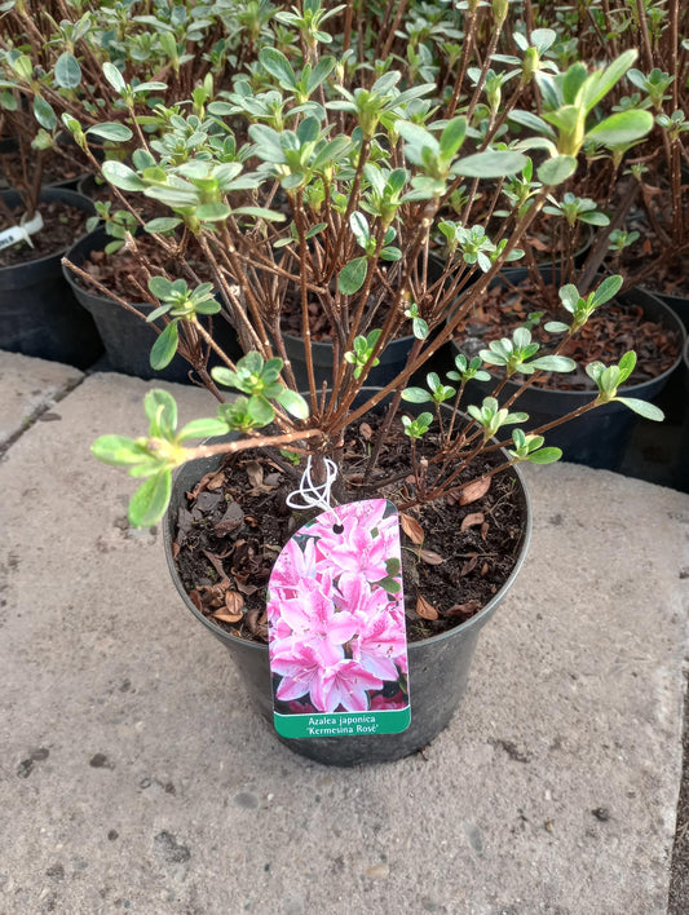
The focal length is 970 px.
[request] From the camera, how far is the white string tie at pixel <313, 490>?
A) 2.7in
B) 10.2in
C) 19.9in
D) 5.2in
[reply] C
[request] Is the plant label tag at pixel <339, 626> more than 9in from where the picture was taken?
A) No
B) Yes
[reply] B
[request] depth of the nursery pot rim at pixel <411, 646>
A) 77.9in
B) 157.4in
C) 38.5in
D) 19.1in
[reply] D
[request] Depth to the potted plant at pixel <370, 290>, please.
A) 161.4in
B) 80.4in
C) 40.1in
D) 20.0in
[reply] D
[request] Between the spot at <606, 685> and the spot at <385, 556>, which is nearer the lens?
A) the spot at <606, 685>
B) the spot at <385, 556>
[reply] B
